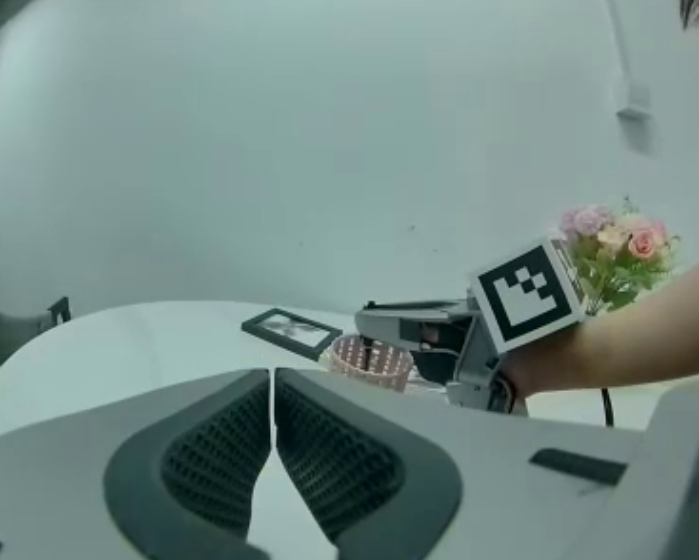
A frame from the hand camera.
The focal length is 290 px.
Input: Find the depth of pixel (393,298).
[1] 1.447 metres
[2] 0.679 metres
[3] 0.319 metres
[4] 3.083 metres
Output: 2
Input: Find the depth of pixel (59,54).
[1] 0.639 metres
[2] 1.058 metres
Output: 1
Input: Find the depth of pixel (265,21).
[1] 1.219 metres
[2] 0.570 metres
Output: 2
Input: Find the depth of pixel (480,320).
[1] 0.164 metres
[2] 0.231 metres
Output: 2
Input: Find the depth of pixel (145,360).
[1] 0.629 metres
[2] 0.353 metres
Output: 2
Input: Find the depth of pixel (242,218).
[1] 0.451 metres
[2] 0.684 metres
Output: 2
